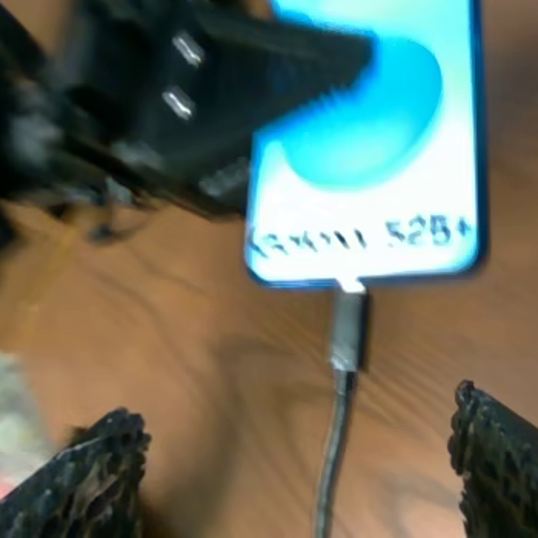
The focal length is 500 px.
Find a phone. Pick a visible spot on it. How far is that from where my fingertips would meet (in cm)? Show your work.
Where the fingertips would meet: at (278, 442), depth ~ 9.5 cm
Phone: at (368, 209), depth ~ 14.7 cm
Ahead = object depth - fingertip depth = 14.7 - 9.5 = 5.2 cm
Right of the fingertips ~ 2.6 cm
Down from the fingertips ~ -4.9 cm
Total distance = sqrt(ahead**2 + right**2 + down**2) = sqrt(5.2**2 + 2.6**2 + (-4.9)**2) = 7.6 cm
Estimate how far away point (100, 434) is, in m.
0.079
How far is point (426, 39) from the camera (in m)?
0.149
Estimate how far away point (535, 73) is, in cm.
35.9
